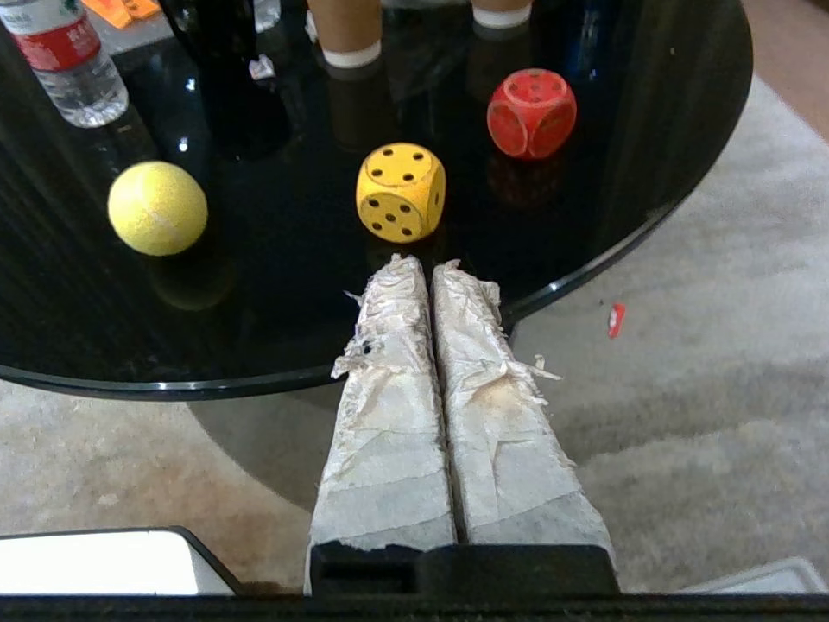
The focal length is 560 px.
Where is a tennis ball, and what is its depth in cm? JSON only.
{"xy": [156, 208], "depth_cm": 35.9}
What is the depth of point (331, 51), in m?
0.528
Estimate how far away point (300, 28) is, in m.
0.583
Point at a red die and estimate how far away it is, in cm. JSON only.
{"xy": [532, 112], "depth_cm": 38.8}
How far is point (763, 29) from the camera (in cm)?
120.8
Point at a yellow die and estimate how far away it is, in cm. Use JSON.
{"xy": [401, 192], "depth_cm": 34.8}
